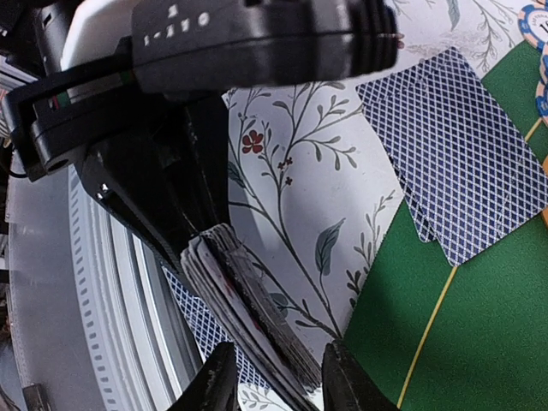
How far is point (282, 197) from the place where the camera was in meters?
0.156

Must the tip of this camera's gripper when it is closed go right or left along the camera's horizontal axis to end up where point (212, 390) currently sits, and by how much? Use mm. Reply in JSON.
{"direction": "left", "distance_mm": 18}

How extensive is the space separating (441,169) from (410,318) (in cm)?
6.7

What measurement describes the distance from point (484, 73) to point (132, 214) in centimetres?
18.4

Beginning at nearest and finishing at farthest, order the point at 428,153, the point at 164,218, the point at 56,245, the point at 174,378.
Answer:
1. the point at 164,218
2. the point at 428,153
3. the point at 174,378
4. the point at 56,245

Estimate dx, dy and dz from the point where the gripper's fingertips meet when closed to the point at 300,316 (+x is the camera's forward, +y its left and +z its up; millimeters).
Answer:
(46, -12, -4)

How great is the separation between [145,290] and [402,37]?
239 millimetres

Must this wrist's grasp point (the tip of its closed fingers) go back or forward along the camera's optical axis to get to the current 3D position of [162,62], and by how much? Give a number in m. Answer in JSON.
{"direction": "back", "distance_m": 0.046}

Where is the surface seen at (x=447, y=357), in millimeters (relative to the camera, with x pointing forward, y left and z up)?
(101, -76, -68)

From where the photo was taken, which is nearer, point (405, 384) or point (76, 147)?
point (76, 147)

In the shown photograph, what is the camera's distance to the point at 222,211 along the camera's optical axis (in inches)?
4.44

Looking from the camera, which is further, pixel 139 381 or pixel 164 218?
pixel 139 381

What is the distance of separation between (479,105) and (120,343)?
0.293 m

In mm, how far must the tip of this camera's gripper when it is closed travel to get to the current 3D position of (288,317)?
49

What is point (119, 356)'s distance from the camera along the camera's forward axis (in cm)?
19.9

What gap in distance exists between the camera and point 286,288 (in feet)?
0.476

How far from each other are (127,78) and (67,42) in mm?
26

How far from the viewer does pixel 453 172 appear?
0.366 ft

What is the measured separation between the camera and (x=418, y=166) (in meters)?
0.117

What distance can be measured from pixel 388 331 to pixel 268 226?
0.268 feet

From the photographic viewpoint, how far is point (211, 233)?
104mm

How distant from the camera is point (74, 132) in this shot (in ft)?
0.236

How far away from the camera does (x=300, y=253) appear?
14.5 centimetres

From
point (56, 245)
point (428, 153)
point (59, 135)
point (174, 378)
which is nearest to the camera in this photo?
point (59, 135)

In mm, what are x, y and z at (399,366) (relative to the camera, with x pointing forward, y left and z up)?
(110, -56, -74)

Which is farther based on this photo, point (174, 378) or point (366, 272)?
point (174, 378)

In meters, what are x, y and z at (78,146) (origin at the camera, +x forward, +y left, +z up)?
(0.073, 0.059, 0.017)
